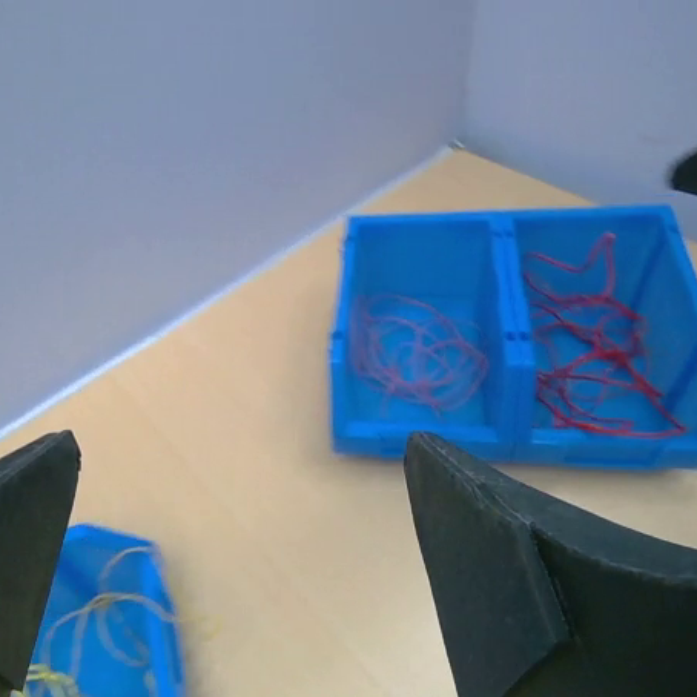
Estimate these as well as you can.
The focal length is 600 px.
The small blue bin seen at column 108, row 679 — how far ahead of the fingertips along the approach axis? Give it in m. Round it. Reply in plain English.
0.03 m in the pointing direction.
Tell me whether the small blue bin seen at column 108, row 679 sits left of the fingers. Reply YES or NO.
YES
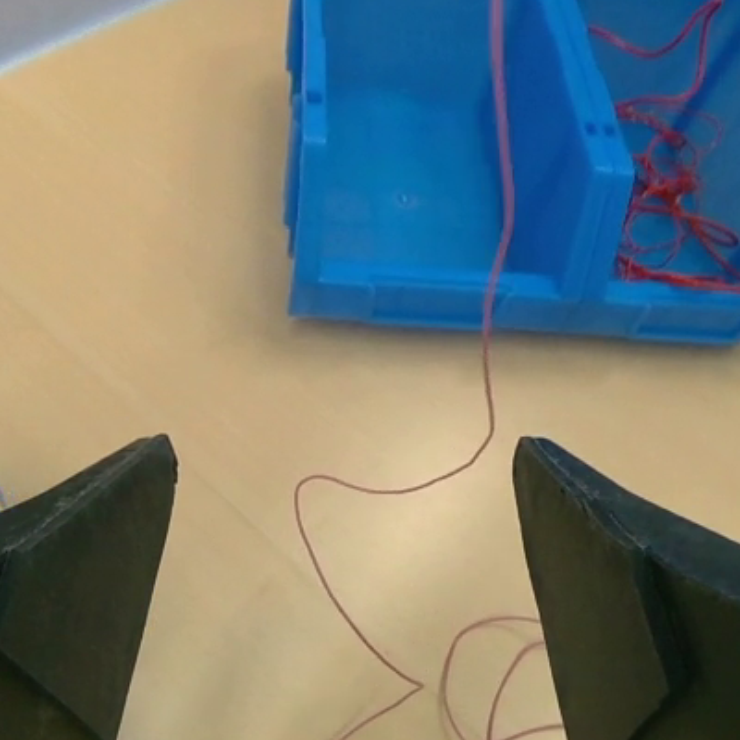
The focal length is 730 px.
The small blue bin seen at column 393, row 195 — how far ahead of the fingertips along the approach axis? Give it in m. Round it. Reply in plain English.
0.30 m in the pointing direction.
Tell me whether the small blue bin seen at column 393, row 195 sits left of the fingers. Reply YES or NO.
NO
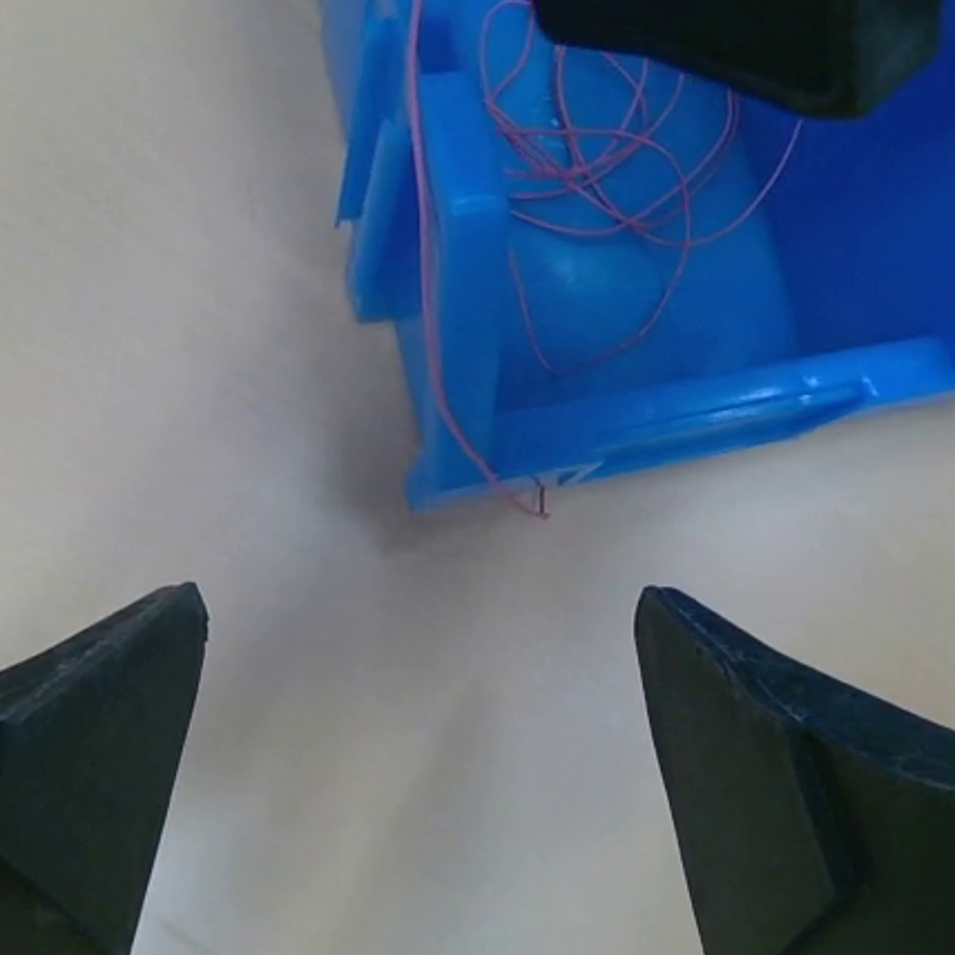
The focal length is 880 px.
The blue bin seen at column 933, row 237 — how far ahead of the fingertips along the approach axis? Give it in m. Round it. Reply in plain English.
0.11 m in the pointing direction.
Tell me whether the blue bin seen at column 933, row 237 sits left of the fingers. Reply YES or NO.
NO
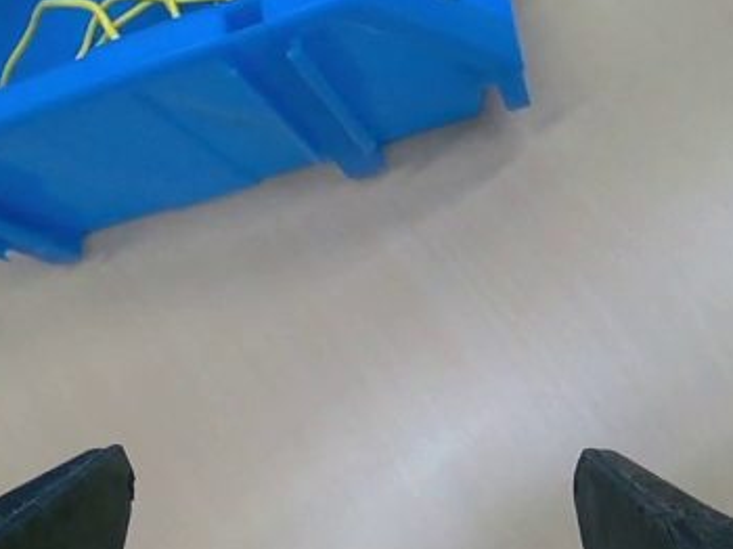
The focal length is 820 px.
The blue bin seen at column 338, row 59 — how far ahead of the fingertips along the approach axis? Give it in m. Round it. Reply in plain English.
0.14 m in the pointing direction.
